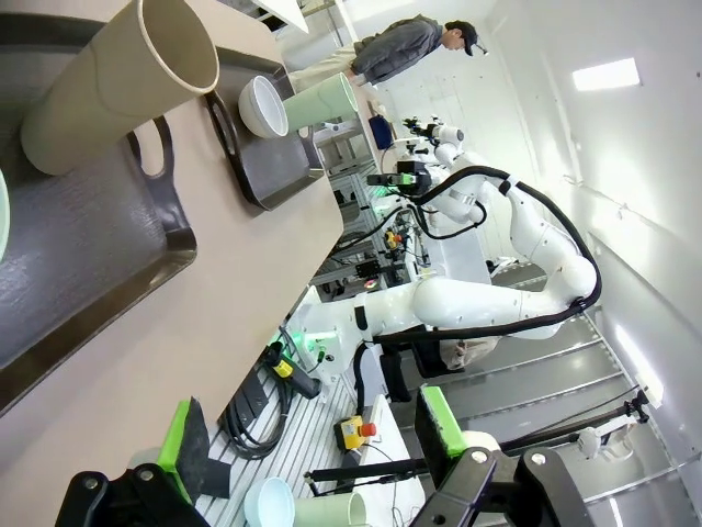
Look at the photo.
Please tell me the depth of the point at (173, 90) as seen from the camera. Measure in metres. 0.210
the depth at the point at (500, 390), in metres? 4.072
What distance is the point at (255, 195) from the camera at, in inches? 22.6
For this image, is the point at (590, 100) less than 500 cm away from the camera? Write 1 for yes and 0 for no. 1
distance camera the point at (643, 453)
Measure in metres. 2.628
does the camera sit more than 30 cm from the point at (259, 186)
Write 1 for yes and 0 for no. 1
